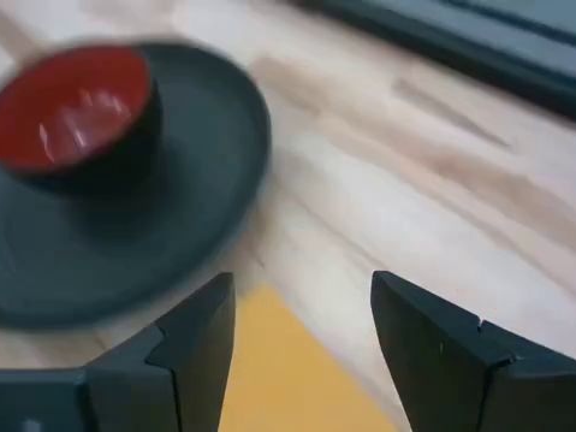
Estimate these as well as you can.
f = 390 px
Measured from the camera, the closer of the surface at <159, 171> and the surface at <128, 41> is the surface at <159, 171>.
Along the camera's viewing axis, the surface at <185, 187> is 10.9 in out.
The segment joining the surface at <159, 171> and the surface at <128, 41> has a length of 7.3 in.
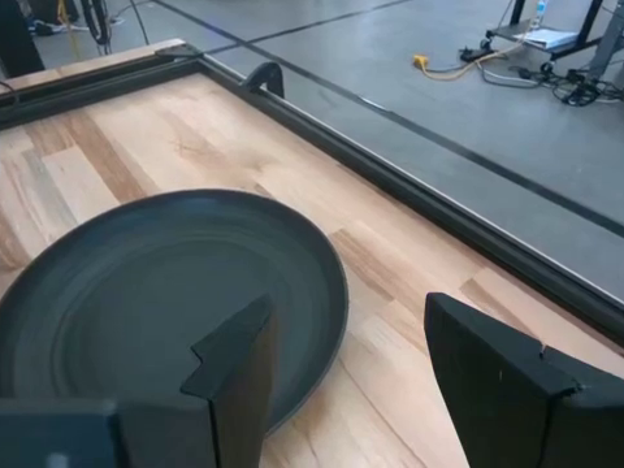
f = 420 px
Measured from the camera, the closer of the surface at <601, 225> and the surface at <390, 362> is the surface at <390, 362>.
Along the camera's viewing axis, the surface at <575, 116> is 94.7 in out.
The segment joining the surface at <25, 228> and the surface at <575, 116> has a length of 108.8 in.
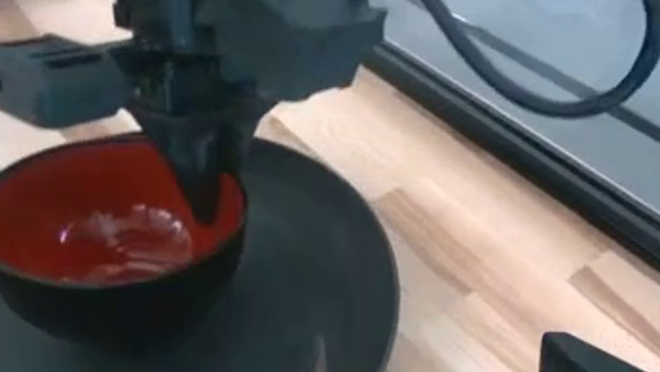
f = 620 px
Measured from the camera, the closer of the surface at <543, 42> and the surface at <623, 131> is the surface at <623, 131>.
Along the camera's viewing axis, the surface at <623, 262> is 13.4 in out.
The segment joining the surface at <228, 185> and the surface at <623, 262> has a length of 8.9 in.
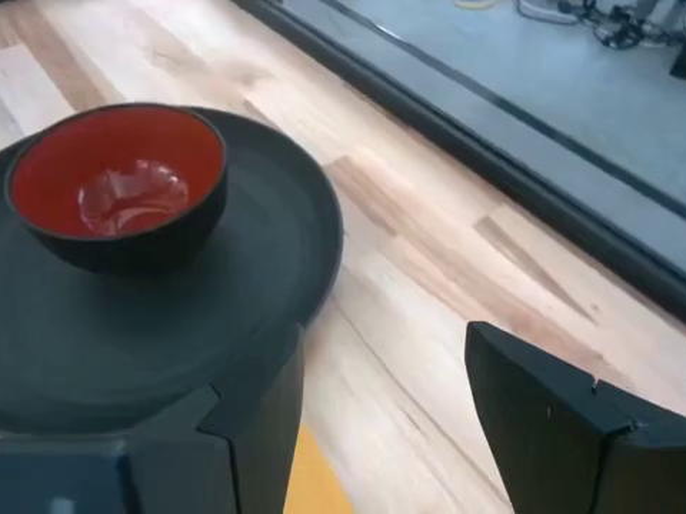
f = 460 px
Measured from the camera, the closer of the surface at <295, 491> and the surface at <423, 154> is the surface at <295, 491>.
Along the camera's viewing axis, the surface at <450, 24> is 98.2 in out.
The segment joining the surface at <560, 33> and the surface at <295, 491> has a length of 114.4 in.
